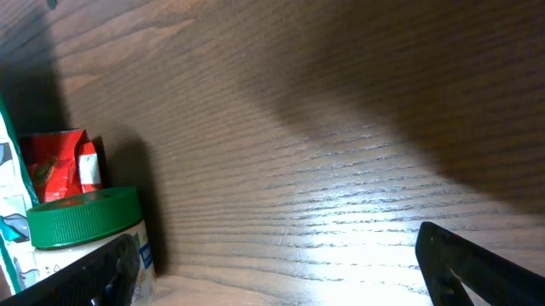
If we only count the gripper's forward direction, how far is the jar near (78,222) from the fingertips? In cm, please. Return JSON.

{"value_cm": 6.2}

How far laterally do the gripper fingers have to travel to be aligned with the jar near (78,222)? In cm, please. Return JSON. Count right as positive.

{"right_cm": -11.7}

